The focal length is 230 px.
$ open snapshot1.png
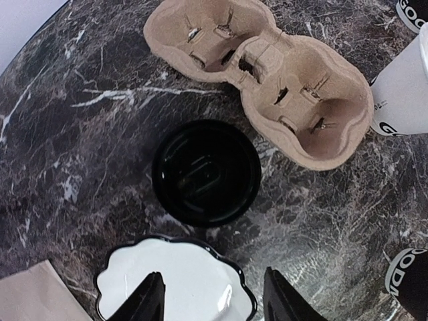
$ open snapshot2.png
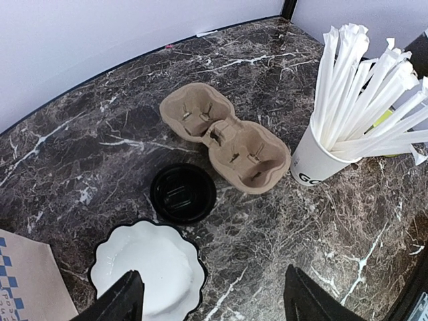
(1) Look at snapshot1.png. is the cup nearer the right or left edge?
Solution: Right
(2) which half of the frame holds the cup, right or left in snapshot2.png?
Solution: Right
